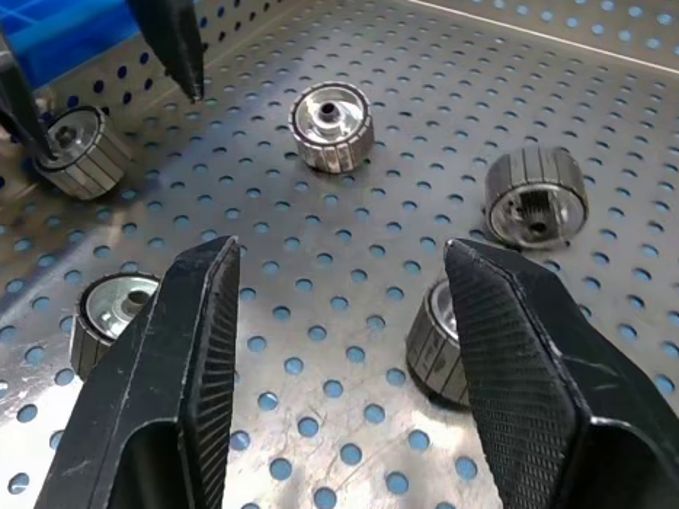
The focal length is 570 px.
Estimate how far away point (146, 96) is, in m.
0.29
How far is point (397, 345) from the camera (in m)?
0.19
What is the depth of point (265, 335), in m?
0.19
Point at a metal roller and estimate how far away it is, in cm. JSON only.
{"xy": [535, 189], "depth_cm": 20.3}
